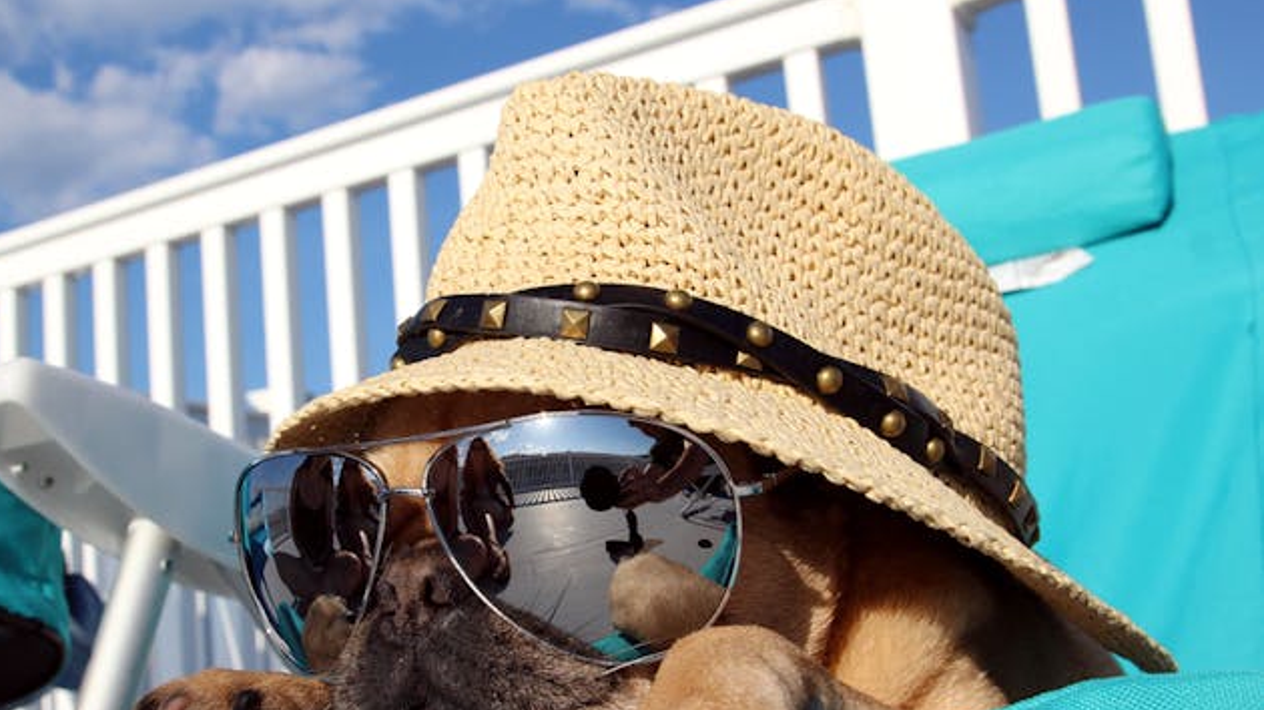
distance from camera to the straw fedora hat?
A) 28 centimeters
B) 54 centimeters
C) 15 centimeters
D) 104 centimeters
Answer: B)
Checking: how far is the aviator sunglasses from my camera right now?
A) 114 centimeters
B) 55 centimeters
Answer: B)
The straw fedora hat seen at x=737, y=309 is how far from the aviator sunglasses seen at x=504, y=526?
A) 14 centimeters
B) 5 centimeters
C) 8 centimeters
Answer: C)
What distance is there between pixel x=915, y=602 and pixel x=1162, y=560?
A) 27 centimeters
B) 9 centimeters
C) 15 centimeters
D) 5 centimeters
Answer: A)
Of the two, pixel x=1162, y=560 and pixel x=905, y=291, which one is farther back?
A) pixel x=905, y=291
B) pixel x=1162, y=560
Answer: B)
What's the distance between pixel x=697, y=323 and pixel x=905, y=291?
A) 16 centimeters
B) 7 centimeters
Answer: B)
